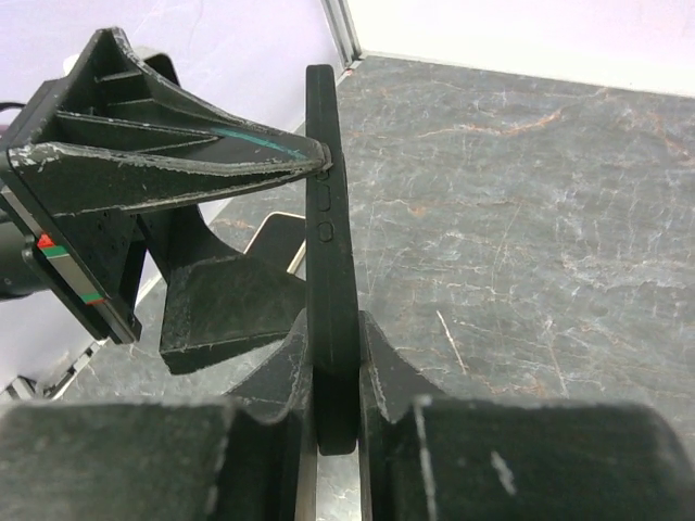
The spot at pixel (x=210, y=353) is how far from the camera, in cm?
About 17.8 centimeters.

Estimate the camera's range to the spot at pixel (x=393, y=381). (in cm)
That's 8.6 centimeters.

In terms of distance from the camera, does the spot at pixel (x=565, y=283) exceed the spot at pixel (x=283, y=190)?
no

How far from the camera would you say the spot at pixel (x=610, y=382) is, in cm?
Roughly 34.4 centimeters from the viewpoint.

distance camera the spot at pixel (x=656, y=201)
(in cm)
41.9 centimeters.

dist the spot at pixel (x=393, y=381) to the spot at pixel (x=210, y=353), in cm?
Roughly 11.4 centimeters.

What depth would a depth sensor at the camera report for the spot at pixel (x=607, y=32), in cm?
It's 50.6 centimeters away.

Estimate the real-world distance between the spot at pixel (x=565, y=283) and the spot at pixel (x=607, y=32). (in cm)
~33.3 centimeters

